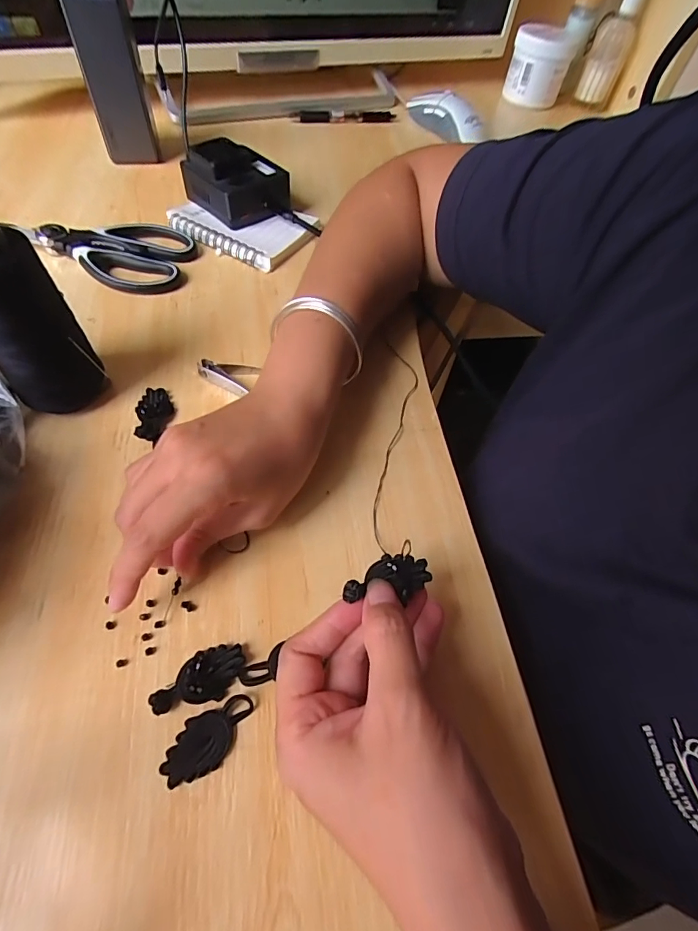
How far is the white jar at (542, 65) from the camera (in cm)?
64.7
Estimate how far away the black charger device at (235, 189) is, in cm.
40.6
